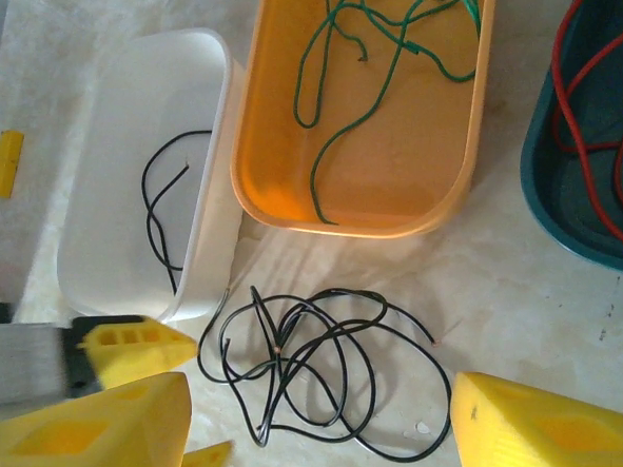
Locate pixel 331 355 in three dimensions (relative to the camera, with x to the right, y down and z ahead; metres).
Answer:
(0.015, 0.089, 0.302)

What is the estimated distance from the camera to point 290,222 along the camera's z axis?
0.851 feet

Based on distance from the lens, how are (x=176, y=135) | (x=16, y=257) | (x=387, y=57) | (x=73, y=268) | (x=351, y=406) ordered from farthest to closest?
(x=16, y=257) → (x=176, y=135) → (x=73, y=268) → (x=387, y=57) → (x=351, y=406)

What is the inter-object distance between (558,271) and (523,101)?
0.11m

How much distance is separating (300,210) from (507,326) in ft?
0.54

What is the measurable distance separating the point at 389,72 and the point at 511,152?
0.10m

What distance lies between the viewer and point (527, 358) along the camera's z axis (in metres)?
0.24

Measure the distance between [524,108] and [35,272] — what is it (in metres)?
0.54

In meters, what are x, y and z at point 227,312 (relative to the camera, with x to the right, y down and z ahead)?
(-0.072, 0.067, 0.353)

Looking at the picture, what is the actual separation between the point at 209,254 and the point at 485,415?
258 millimetres

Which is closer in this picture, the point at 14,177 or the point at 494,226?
the point at 494,226

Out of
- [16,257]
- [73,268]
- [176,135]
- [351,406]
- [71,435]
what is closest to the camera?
[71,435]

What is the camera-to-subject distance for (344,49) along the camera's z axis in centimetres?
33.3

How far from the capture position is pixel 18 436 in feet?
0.21

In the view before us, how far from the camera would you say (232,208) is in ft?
1.08

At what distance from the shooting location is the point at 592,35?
23.2 cm

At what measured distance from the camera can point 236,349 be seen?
0.34 meters

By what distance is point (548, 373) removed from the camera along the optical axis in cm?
23.5

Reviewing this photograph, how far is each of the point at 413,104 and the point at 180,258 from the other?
24.4 centimetres

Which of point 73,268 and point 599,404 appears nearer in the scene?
point 599,404

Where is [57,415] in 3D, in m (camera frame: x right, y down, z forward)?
(-0.043, 0.031, 0.071)

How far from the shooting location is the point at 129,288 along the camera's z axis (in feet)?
1.33

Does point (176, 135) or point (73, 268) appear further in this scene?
point (176, 135)
